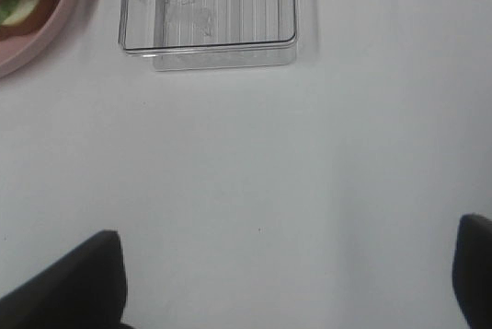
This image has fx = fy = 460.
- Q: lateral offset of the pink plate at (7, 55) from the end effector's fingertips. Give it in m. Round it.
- 0.23m left
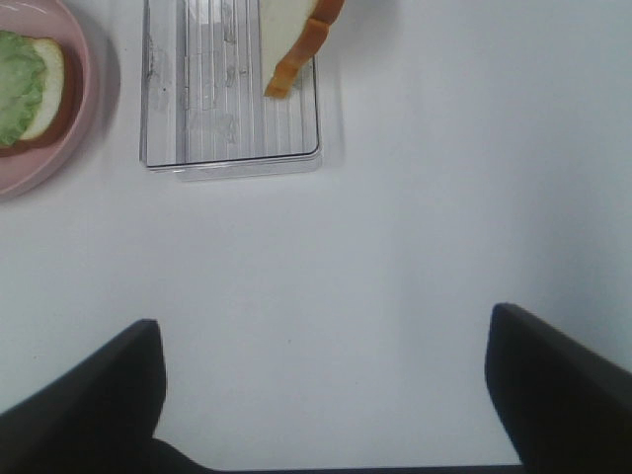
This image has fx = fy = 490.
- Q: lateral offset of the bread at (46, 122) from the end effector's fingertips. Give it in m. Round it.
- 0.21m left
